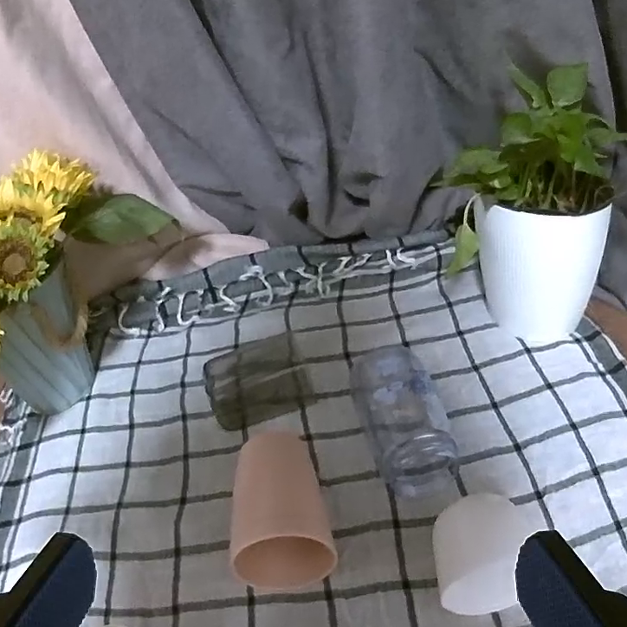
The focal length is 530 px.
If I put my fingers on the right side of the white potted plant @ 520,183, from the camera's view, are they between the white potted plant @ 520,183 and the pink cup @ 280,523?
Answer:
no
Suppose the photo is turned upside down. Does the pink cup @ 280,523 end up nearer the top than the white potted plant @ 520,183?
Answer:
yes
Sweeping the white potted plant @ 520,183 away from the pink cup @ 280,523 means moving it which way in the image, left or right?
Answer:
right
